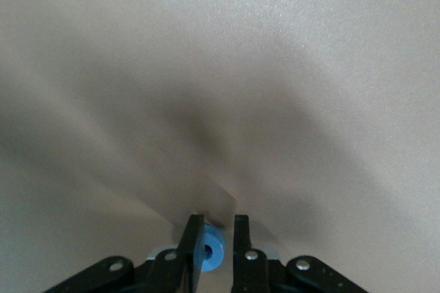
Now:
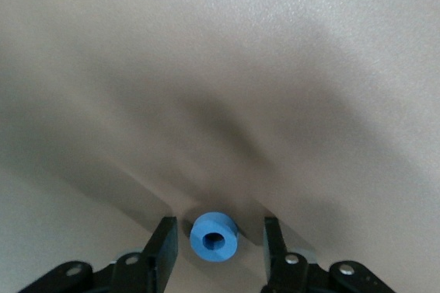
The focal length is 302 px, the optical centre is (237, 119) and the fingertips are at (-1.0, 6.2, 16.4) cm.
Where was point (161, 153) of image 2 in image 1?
[141, 155]
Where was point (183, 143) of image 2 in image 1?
[163, 145]
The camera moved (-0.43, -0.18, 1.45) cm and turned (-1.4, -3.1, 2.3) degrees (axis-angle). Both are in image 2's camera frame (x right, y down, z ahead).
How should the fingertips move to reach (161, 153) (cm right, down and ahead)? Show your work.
In image 1: (141, 155)
Lens distortion: small
Without the rotation = (141, 155) rotated by (1.4, 3.1, -2.3) degrees = (160, 150)
Disparity in y = 150 − 153 = -3 px, too small to triangulate
Estimated depth ≈ 14.8 cm
Right of the camera = (x − centre x) × depth ÷ focal length = (161 − 237) × 14.8 ÷ 302 = -3.7 cm
Down from the camera = (y − centre y) × depth ÷ focal length = (153 − 119) × 14.8 ÷ 302 = 1.7 cm
Offset = (right, down, depth) − fingertips = (-3.7, 1.7, 14.8) − (-1.0, 6.2, 16.4) = (-2.7, -4.5, -1.6) cm
Is that point where the fingertips would close? no
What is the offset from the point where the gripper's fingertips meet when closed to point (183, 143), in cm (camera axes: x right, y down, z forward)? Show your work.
In image 1: (163, 145)
Lens distortion: small
Without the rotation = (163, 145) rotated by (1.4, 3.1, -2.3) degrees = (181, 140)
Disparity in y = 140 − 143 = -3 px, too small to triangulate
Estimated depth ≈ 14.5 cm
Right of the camera = (x − centre x) × depth ÷ focal length = (183 − 237) × 14.5 ÷ 302 = -2.6 cm
Down from the camera = (y − centre y) × depth ÷ focal length = (143 − 119) × 14.5 ÷ 302 = 1.2 cm
Offset = (right, down, depth) − fingertips = (-2.6, 1.2, 14.5) − (-1.0, 6.2, 16.4) = (-1.6, -5.0, -1.9) cm
Is that point where the fingertips would close? no
